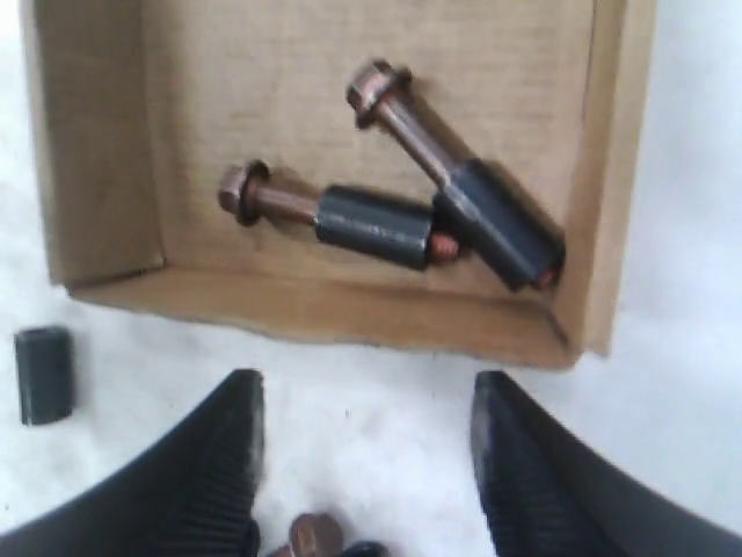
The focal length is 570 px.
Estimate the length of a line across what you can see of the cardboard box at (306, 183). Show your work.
Physical span ≈ 16.1 cm
Opposite edges: (41, 183), (631, 183)
Span in pixels = 631 − 41 = 590 px
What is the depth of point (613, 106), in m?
0.130
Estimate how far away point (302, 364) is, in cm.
20.1
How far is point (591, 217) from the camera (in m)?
0.142
